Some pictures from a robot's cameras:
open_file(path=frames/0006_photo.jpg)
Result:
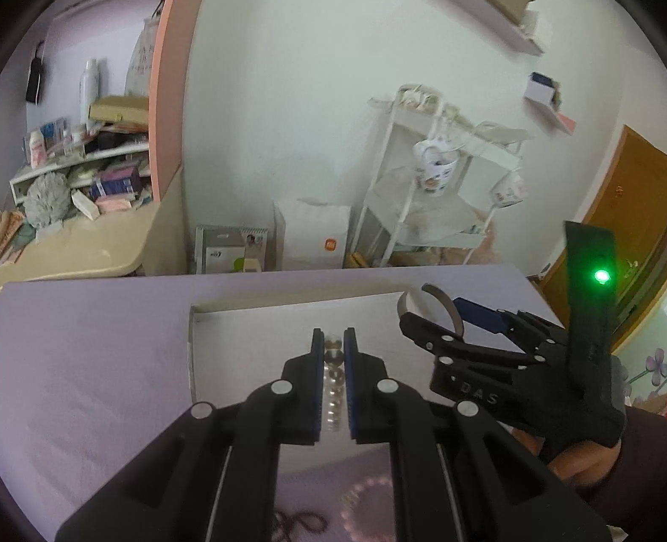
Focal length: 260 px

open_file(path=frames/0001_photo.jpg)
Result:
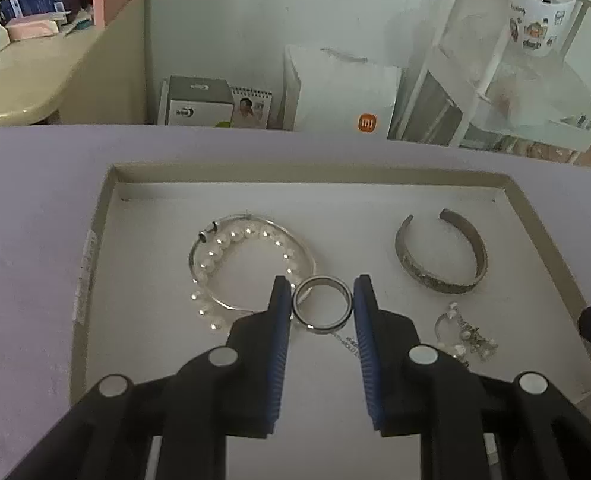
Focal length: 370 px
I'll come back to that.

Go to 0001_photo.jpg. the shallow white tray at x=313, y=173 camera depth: 229 mm.
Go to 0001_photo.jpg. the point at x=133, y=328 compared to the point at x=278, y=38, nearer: The point at x=133, y=328.
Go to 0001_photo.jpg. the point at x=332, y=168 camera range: 230 mm.
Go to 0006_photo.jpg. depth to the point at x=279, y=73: 521 mm.
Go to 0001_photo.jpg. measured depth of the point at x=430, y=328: 194 mm.
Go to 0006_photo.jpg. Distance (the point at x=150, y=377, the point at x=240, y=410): 223 mm.
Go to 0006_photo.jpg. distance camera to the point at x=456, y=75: 619 mm.
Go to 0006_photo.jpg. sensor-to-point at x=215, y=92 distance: 502 mm.
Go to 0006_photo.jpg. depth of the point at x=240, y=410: 62 mm.
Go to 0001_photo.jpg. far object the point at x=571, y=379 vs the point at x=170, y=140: The point at x=170, y=140.
